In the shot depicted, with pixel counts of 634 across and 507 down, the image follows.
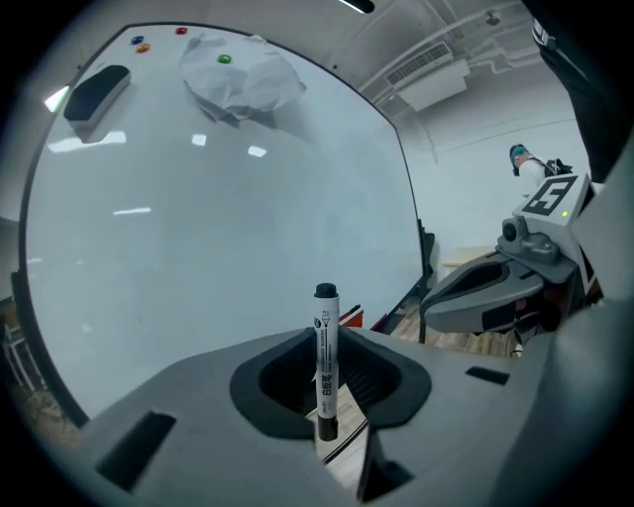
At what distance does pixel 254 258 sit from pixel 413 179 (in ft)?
8.88

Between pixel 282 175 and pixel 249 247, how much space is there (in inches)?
5.25

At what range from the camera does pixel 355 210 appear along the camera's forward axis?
354 millimetres

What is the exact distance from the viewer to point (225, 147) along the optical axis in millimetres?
171

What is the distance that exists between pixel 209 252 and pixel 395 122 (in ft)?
10.90

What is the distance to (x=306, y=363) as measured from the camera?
0.09 meters

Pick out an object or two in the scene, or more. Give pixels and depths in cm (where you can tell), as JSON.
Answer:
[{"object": "eraser", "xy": [95, 90]}, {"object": "white whiteboard marker", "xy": [326, 361], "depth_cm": 9.8}, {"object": "crumpled sheet", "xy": [239, 74]}]

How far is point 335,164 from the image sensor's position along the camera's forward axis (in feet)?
1.05

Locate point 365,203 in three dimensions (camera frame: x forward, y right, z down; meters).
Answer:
(0.385, 0.119, -0.135)

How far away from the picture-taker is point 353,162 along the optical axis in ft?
1.20

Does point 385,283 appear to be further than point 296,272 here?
Yes

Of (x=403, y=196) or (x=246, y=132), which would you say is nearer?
(x=246, y=132)

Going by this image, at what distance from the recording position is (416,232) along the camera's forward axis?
2.293 ft

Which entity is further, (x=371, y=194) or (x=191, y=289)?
(x=371, y=194)

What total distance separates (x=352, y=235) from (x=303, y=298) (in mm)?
182

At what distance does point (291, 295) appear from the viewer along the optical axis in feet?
0.77

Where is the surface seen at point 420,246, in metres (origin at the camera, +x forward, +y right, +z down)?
(0.732, 0.545, -0.040)

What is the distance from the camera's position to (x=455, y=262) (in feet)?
3.37
